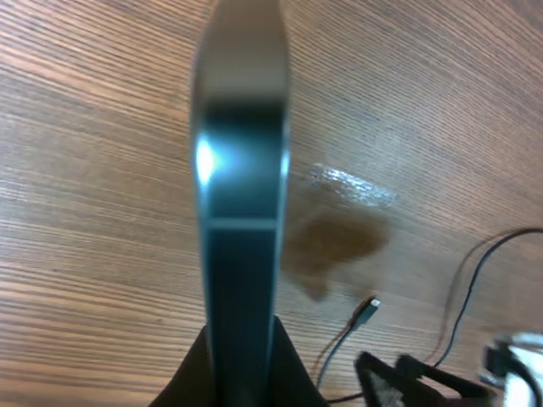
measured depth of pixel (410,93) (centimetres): 26
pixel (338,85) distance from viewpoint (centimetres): 24
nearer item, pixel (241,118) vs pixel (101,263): pixel (241,118)
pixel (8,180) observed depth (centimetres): 20
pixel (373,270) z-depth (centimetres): 34
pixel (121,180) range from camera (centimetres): 22
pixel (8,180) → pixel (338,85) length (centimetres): 21
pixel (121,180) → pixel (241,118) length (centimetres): 20
